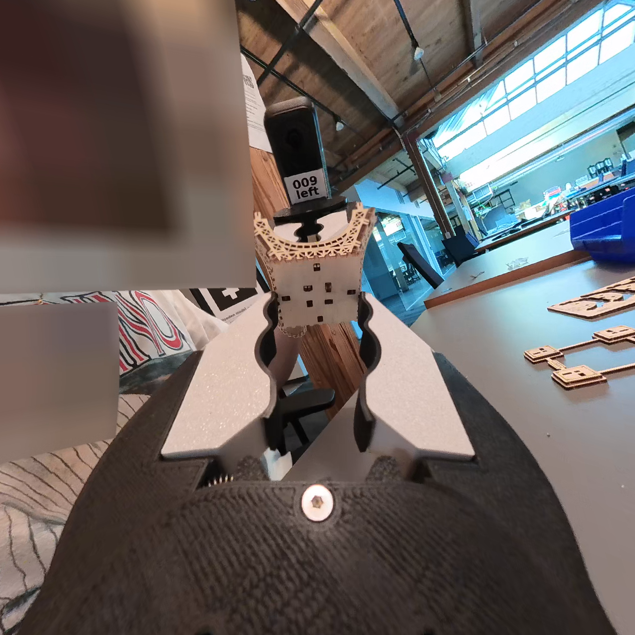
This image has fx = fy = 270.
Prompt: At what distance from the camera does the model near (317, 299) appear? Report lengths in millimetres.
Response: The model near (317, 299) is at a depth of 148 millimetres.

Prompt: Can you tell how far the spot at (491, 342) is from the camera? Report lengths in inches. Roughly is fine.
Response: Looking through the camera, the spot at (491, 342) is about 14 inches away.

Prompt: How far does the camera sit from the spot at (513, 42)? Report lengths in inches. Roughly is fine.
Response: The spot at (513, 42) lies at roughly 139 inches from the camera.

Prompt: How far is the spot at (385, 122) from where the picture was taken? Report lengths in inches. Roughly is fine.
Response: The spot at (385, 122) has a depth from the camera of 178 inches.

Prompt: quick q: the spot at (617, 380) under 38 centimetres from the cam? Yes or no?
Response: yes

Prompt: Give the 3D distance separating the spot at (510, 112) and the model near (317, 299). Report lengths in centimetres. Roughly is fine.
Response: The spot at (510, 112) and the model near (317, 299) are 712 centimetres apart.

